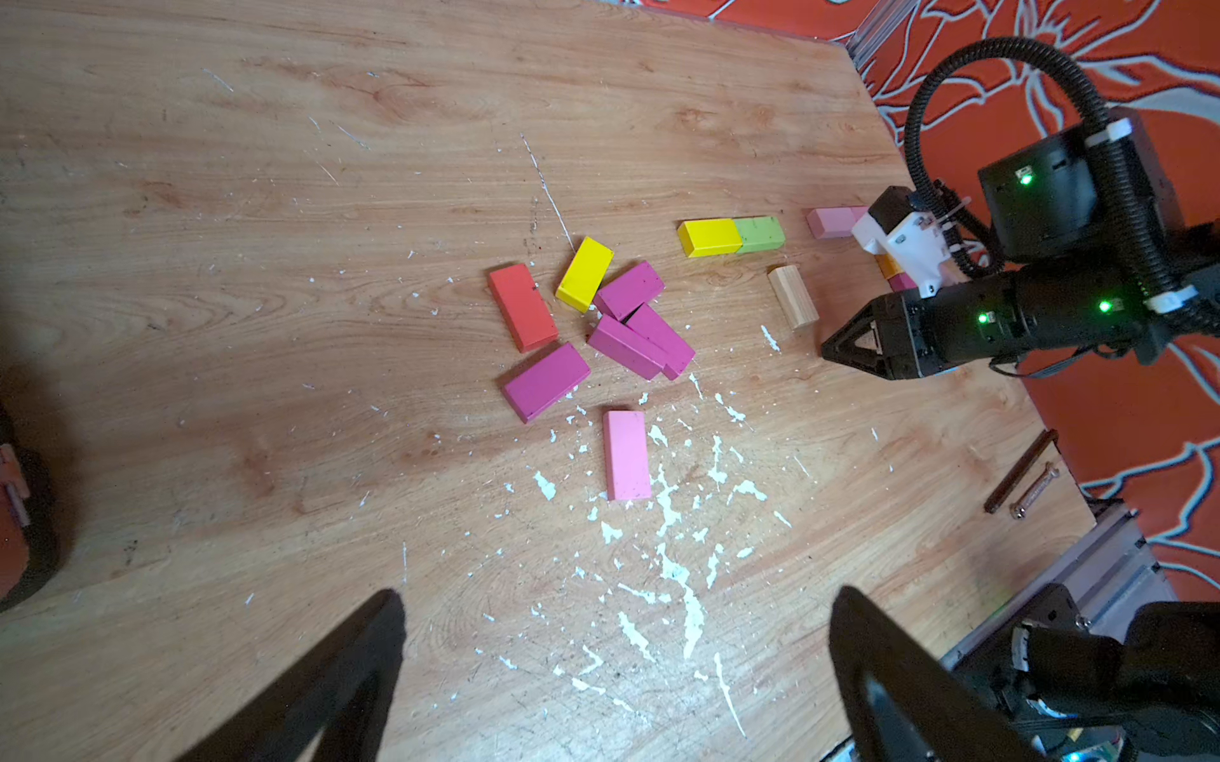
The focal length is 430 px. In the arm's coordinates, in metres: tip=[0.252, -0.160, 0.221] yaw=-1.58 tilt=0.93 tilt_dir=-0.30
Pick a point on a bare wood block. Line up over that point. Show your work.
Bare wood block: pixel (785, 276)
Spot straight below the gripper: (501, 582)
Offset right in the picture ≈ 0.255 m
Offset up in the picture ≈ 0.263 m
Picture right, in the arm's axes = (cos(yaw), sin(yaw)) = (cos(-1.58), sin(-1.58)) = (-0.009, -1.000)
Picture up, in the arm's axes = (-sin(yaw), cos(yaw)) = (1.000, -0.009)
Move = offset right × picture right + offset up × picture up = 0.255 × (-0.009, -1.000) + 0.263 × (1.000, -0.009) = (0.261, -0.257) m
Goal = tip + move = (0.252, -0.160) + (0.261, -0.257) = (0.513, -0.417) m
Length of the move = √(0.261² + (-0.257)²) = 0.366 m
Lined up before moving (within 0.02 m)? 0.366 ≥ 0.02, so no
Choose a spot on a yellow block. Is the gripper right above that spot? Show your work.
Yellow block: pixel (591, 263)
Spot straight below the gripper: (501, 582)
Offset right in the picture ≈ 0.047 m
Offset up in the picture ≈ 0.223 m
Picture right, in the arm's axes = (cos(yaw), sin(yaw)) = (cos(-1.58), sin(-1.58)) = (-0.009, -1.000)
Picture up, in the arm's axes = (-sin(yaw), cos(yaw)) = (1.000, -0.009)
Move = offset right × picture right + offset up × picture up = 0.047 × (-0.009, -1.000) + 0.223 × (1.000, -0.009) = (0.223, -0.049) m
Goal = tip + move = (0.252, -0.160) + (0.223, -0.049) = (0.475, -0.209) m
Length of the move = √(0.223² + (-0.049)²) = 0.228 m
Lined up (within 0.02 m)? 0.228 ≥ 0.02, so no
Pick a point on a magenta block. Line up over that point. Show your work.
Magenta block: pixel (535, 390)
Spot straight below the gripper: (501, 582)
Offset right in the picture ≈ 0.009 m
Offset up in the picture ≈ 0.115 m
Picture right, in the arm's axes = (cos(yaw), sin(yaw)) = (cos(-1.58), sin(-1.58)) = (-0.009, -1.000)
Picture up, in the arm's axes = (-sin(yaw), cos(yaw)) = (1.000, -0.009)
Move = offset right × picture right + offset up × picture up = 0.009 × (-0.009, -1.000) + 0.115 × (1.000, -0.009) = (0.115, -0.010) m
Goal = tip + move = (0.252, -0.160) + (0.115, -0.010) = (0.367, -0.170) m
Length of the move = √(0.115² + (-0.010)²) = 0.115 m
Lined up before moving (within 0.02 m)? 0.115 ≥ 0.02, so no
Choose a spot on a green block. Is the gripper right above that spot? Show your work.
Green block: pixel (760, 231)
Spot straight below the gripper: (501, 582)
Offset right in the picture ≈ 0.224 m
Offset up in the picture ≈ 0.303 m
Picture right, in the arm's axes = (cos(yaw), sin(yaw)) = (cos(-1.58), sin(-1.58)) = (-0.009, -1.000)
Picture up, in the arm's axes = (-sin(yaw), cos(yaw)) = (1.000, -0.009)
Move = offset right × picture right + offset up × picture up = 0.224 × (-0.009, -1.000) + 0.303 × (1.000, -0.009) = (0.301, -0.227) m
Goal = tip + move = (0.252, -0.160) + (0.301, -0.227) = (0.553, -0.387) m
Length of the move = √(0.301² + (-0.227)²) = 0.377 m
Lined up (within 0.02 m)? 0.377 ≥ 0.02, so no
